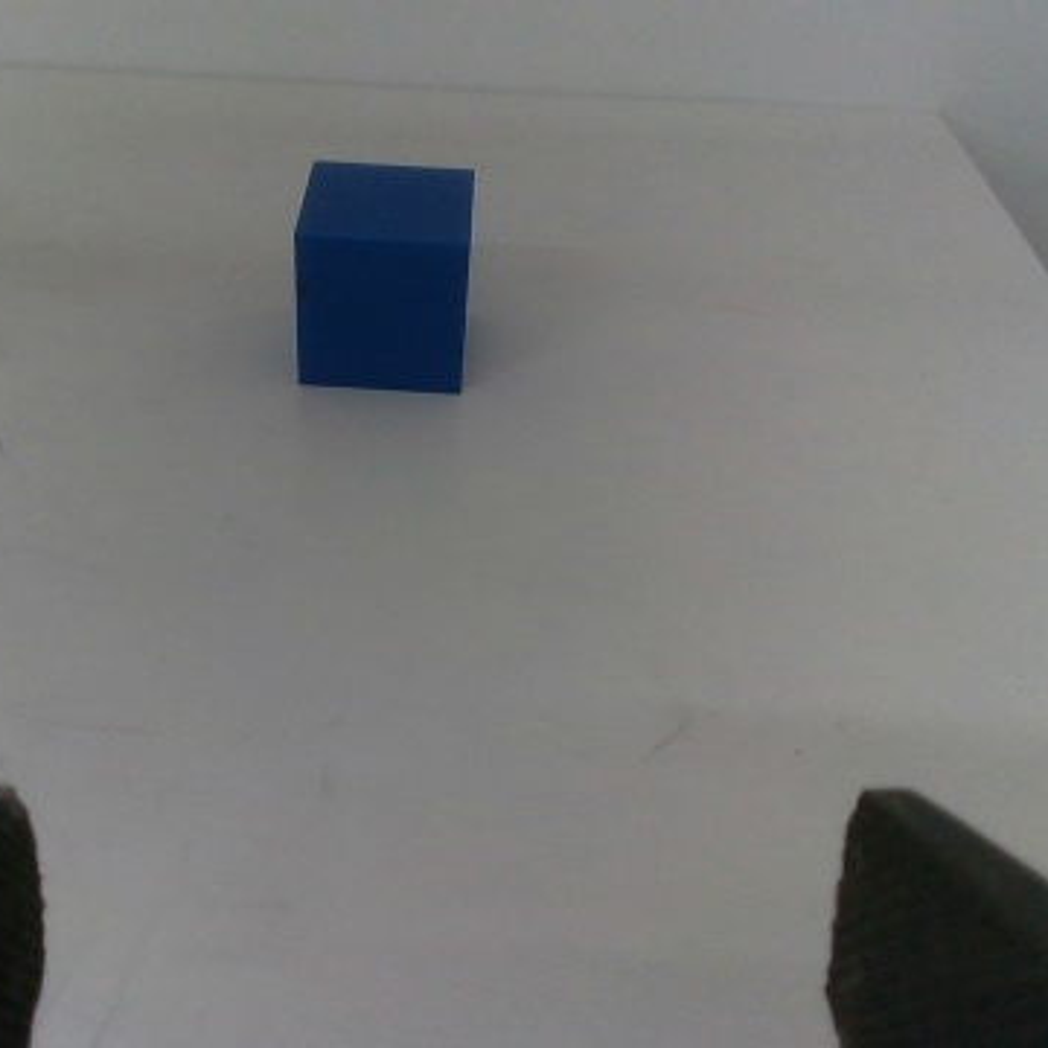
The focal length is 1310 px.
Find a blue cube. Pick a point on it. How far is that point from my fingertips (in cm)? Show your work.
Where the fingertips would meet: pixel (449, 872), depth ≈ 11.9 cm
Blue cube: pixel (385, 219), depth ≈ 39.1 cm
Forward = object depth - fingertip depth = 39.1 - 11.9 = 27.2 cm
Right of the fingertips ≈ -0.4 cm
Down from the fingertips ≈ -12.1 cm
Distance = √(forward² + right² + down²) = √(27.2² + (-0.4)² + (-12.1)²) = 29.8 cm
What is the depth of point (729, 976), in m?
0.26
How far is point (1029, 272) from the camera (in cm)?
49.9
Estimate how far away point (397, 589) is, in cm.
34.5
